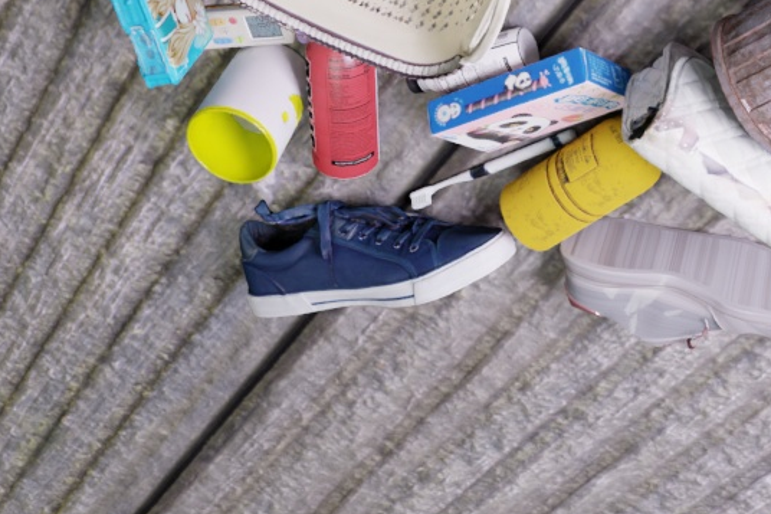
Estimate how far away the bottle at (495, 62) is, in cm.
112.1
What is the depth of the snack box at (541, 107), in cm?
110.4
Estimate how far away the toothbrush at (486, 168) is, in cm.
120.0
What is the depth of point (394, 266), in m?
1.184
